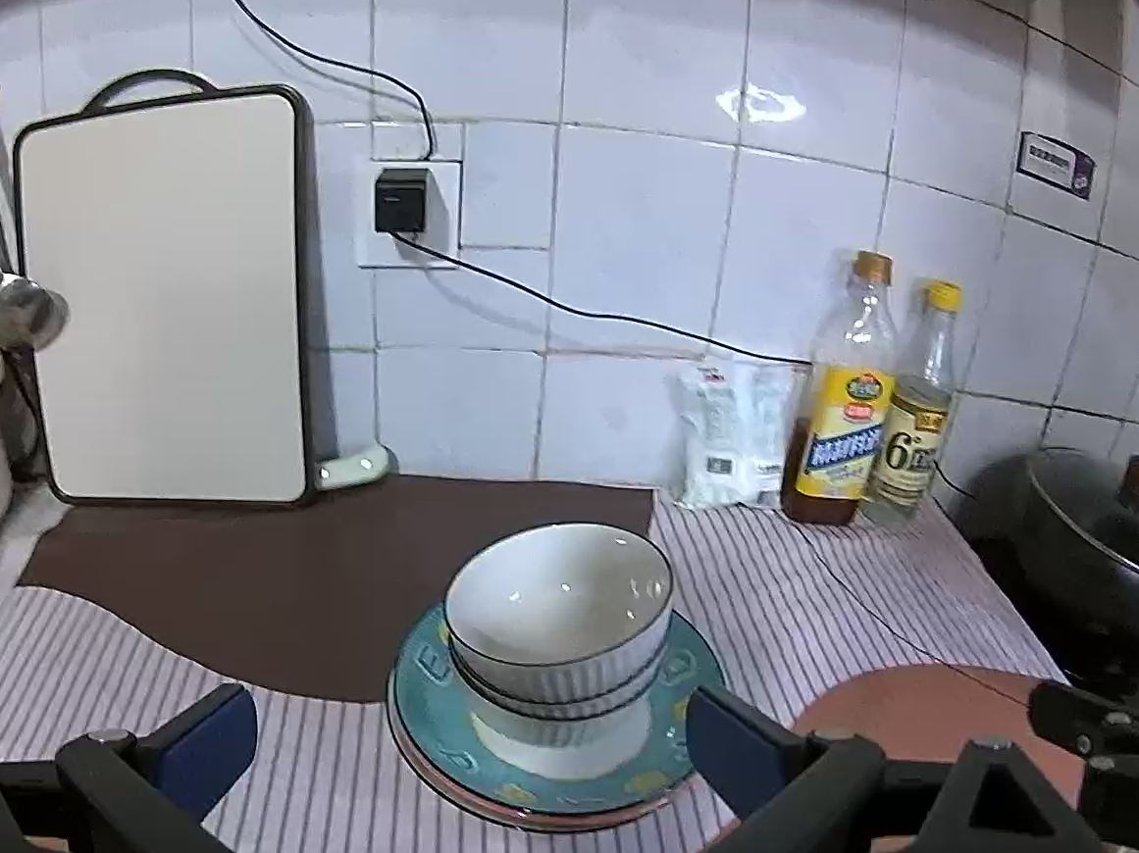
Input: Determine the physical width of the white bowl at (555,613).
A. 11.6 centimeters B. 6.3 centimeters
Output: A
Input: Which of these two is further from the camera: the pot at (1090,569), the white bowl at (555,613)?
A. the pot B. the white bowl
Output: A
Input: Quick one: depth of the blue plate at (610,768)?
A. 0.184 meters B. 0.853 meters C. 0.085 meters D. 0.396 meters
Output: D
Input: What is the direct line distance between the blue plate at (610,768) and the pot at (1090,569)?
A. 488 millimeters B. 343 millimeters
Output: A
